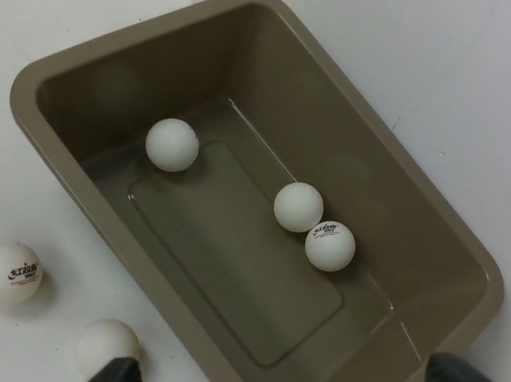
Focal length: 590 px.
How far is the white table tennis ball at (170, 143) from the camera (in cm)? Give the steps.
Physical span ~ 4.0 cm
Edge pixels: (152, 126), (191, 164)
Apparent span = sqrt((191 - 152)**2 + (164 - 126)**2) = 54 px
Distance from the camera = focal length * physical span / apparent span = 590 * 4.0 / 54 = 43.7 cm
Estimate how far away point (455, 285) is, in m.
0.446
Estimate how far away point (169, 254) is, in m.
0.443
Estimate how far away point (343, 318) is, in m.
0.478
